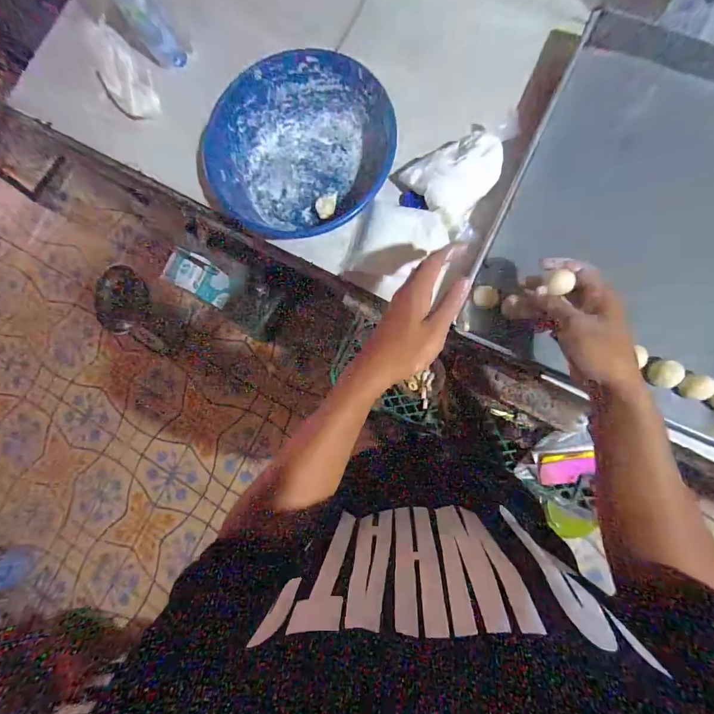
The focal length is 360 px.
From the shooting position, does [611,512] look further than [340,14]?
No

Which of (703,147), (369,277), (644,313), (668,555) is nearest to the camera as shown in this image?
(668,555)

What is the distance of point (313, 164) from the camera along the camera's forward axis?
577 mm

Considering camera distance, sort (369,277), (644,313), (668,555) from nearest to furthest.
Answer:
1. (668,555)
2. (369,277)
3. (644,313)

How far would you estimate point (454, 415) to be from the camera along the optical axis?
0.661 metres

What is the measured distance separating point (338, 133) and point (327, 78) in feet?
0.223

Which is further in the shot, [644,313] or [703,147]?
[644,313]

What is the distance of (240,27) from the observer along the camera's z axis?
636 mm

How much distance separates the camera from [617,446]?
36.1cm

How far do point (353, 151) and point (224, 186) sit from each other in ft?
0.658

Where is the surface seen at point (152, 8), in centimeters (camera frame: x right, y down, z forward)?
(-30.6, -52.2, 57.2)

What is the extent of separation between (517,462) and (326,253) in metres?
0.483

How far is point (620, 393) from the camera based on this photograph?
0.349m

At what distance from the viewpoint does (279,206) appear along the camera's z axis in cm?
57.5

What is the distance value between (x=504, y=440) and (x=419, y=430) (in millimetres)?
151

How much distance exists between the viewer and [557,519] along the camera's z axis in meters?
0.604

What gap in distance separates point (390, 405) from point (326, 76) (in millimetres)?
518

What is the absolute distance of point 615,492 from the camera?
36.4 cm

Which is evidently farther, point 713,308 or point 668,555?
point 713,308

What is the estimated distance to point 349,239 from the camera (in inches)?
21.44

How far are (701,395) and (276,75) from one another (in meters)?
0.709

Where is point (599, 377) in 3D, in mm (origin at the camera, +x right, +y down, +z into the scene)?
(246, 21, 364)

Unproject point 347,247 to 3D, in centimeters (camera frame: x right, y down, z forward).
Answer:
(-1.3, -16.0, 54.5)
